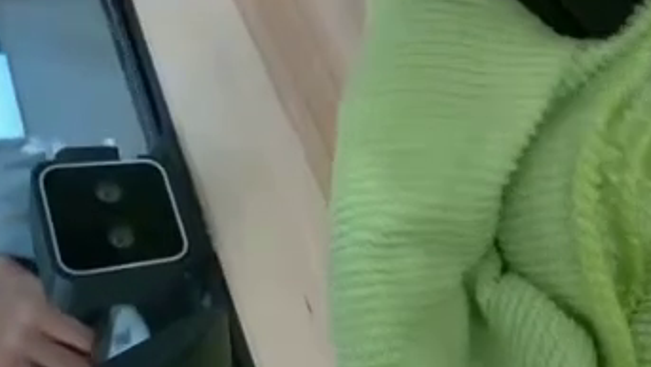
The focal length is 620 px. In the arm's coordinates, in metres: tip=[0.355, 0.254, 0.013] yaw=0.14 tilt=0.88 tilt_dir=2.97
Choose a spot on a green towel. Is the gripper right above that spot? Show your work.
Green towel: at (560, 189)
Spot straight below the gripper: (450, 334)
Offset right in the picture: about 0.015 m
Offset up in the picture: about 0.026 m
Picture right, in the arm's axes = (cos(yaw), sin(yaw)) = (cos(0.14), sin(0.14)) = (0.990, 0.140)
Picture up, in the arm's axes = (-sin(yaw), cos(yaw)) = (-0.140, 0.990)
Move = offset right * picture right + offset up * picture up = 0.015 * (0.990, 0.140) + 0.026 * (-0.140, 0.990) = (0.011, 0.028) m
Goal = tip + move = (0.355, 0.254) + (0.011, 0.028) = (0.366, 0.282) m
Length of the move = sqrt(0.011^2 + 0.028^2) = 0.030 m
Lined up (within 0.02 m)? 0.030 >= 0.02, so no
